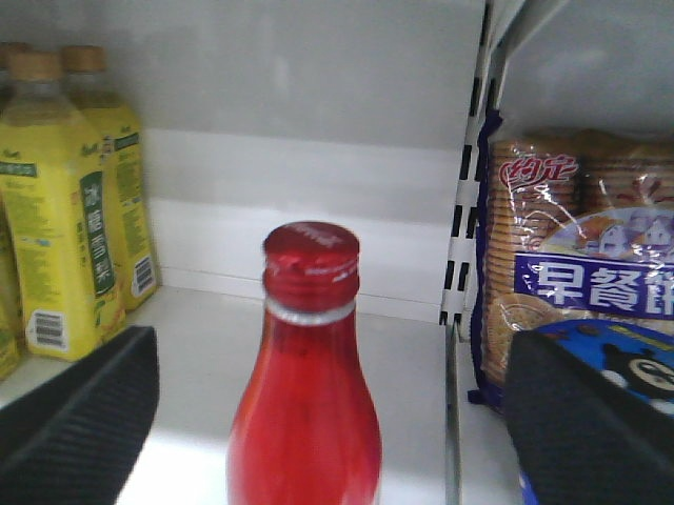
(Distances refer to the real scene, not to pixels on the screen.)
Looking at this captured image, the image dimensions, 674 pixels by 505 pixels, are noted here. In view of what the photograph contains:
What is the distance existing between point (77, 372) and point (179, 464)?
24.8 centimetres

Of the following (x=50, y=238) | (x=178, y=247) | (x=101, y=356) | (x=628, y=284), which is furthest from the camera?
(x=178, y=247)

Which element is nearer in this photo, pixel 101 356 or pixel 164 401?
pixel 101 356

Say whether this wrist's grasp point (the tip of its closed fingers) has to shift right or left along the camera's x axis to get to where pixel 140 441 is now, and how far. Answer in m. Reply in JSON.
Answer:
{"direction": "left", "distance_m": 0.040}

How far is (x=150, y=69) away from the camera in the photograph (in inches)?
16.94

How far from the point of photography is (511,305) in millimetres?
351

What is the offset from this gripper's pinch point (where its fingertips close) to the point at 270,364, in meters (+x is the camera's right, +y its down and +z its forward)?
(-0.021, 0.010, 0.041)

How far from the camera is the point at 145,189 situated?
47.3 cm

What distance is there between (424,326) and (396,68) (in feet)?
0.724

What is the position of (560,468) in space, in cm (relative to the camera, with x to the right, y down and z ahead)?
(3.8, 4.0, 9.0)

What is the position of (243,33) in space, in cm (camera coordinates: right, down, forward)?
(-7.3, -15.7, 40.6)

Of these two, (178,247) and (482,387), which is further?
(178,247)

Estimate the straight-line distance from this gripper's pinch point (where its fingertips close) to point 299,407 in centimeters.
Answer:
4.5

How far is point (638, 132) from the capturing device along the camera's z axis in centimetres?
35.6

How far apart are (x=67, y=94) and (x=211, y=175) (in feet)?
0.410

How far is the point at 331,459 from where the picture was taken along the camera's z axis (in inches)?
6.47

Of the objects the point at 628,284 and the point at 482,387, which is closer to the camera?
the point at 628,284

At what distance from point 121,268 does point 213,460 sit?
0.618ft

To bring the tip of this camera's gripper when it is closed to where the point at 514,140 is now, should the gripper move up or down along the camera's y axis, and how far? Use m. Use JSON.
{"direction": "up", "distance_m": 0.091}

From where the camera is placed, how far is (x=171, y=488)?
0.961 feet

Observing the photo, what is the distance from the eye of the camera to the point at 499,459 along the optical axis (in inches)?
12.52

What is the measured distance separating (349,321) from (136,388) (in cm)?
7.5

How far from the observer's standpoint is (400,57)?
15.29 inches

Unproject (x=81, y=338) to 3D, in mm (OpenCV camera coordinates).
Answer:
(-185, 74, 380)

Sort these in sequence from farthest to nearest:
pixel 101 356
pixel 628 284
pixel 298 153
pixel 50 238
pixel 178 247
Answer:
pixel 178 247 → pixel 298 153 → pixel 50 238 → pixel 628 284 → pixel 101 356

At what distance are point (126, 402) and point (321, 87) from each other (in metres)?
0.348

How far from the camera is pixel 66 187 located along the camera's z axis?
13.62 inches
